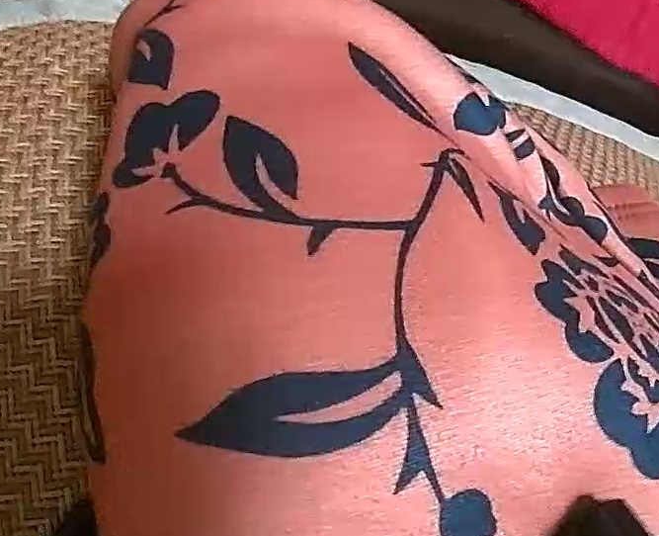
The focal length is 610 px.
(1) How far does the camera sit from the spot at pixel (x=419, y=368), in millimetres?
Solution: 103
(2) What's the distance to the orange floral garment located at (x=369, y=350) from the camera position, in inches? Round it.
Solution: 4
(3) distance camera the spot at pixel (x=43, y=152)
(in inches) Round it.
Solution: 8
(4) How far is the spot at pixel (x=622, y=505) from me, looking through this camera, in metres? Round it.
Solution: 0.10
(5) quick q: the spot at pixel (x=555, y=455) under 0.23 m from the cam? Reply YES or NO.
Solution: YES.
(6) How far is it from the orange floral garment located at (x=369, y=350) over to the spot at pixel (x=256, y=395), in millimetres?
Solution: 21
